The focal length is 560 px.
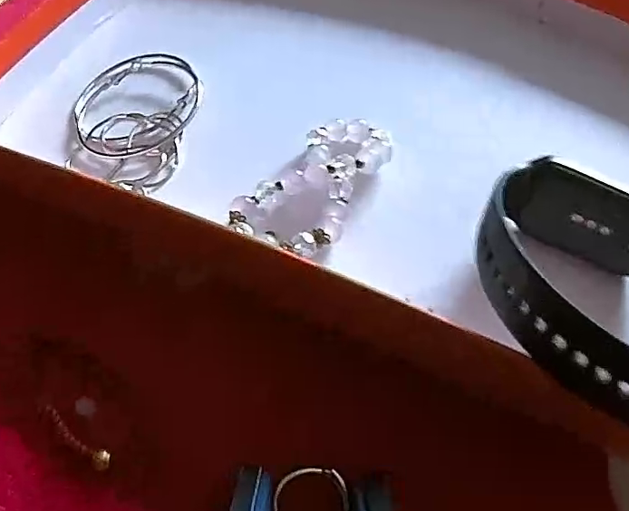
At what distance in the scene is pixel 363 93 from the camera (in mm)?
194

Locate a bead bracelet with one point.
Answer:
[314, 198]

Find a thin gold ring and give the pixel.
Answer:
(311, 504)

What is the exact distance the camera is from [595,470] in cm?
12.2

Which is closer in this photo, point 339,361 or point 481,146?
point 339,361

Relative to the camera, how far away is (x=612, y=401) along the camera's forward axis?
3.67 inches

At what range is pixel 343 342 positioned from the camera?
0.143 m

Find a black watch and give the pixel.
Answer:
(604, 294)

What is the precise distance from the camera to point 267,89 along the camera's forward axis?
7.77 inches

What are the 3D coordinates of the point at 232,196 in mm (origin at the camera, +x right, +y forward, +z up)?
(-25, 170, 18)

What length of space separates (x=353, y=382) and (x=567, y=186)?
0.081 m

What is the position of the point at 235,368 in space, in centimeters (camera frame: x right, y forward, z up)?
(-2.0, 14.0, -2.9)

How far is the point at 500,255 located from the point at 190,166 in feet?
0.344

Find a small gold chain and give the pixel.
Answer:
(78, 438)

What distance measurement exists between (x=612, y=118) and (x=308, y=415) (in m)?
0.160

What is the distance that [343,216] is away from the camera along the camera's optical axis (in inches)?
6.41

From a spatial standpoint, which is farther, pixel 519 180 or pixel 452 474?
pixel 519 180

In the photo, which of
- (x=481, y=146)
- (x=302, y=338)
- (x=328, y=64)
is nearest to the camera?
(x=302, y=338)

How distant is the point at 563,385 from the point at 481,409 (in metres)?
0.033

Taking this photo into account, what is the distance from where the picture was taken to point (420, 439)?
128 mm

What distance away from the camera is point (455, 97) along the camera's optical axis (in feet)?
0.634
